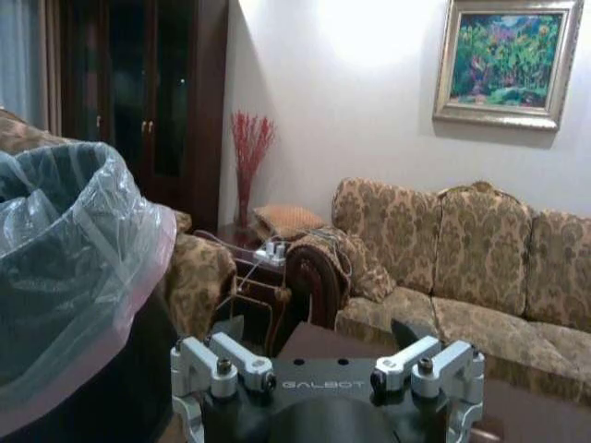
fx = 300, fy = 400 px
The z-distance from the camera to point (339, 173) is 256 cm.
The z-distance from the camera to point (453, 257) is 202 cm.
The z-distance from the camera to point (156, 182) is 264 cm.
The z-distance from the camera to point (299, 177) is 267 cm.
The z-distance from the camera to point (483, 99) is 218 cm.
